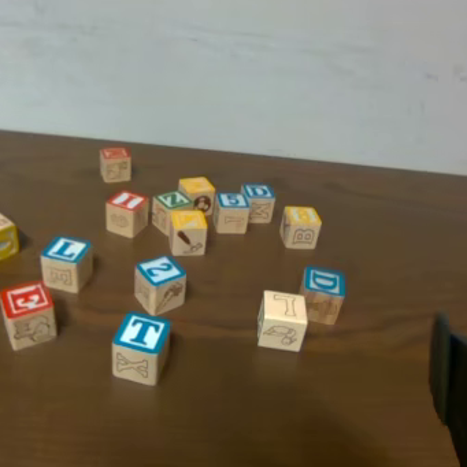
[INFO] the cube at (140, 348) side relative to gripper (left/right): left
[INFO] TCP to the red-lettered block at (26, 301) along tool axis (inches): 6.8
[INFO] forward distance from fingertips along the gripper's axis to the cube at (140, 348) (inches): 5.6
[INFO] the red-lettered block at (26, 301) horizontal offset from tool tip (inches; positive means left): +4.7
